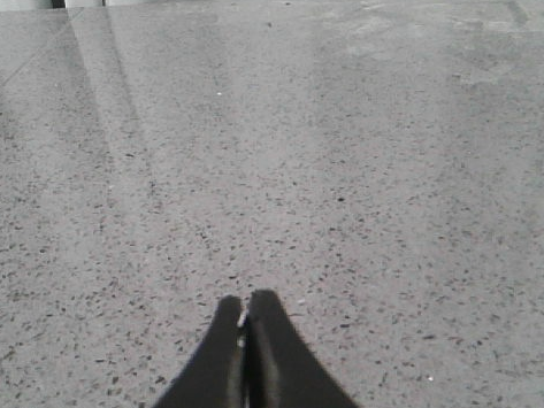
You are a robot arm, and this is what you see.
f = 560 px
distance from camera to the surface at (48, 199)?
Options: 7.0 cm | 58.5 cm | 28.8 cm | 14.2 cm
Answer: 28.8 cm
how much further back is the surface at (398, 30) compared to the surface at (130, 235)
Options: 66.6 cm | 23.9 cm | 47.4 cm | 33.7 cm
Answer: 23.9 cm
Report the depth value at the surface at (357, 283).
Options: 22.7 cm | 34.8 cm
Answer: 22.7 cm
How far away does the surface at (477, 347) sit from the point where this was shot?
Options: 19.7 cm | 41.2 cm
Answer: 19.7 cm
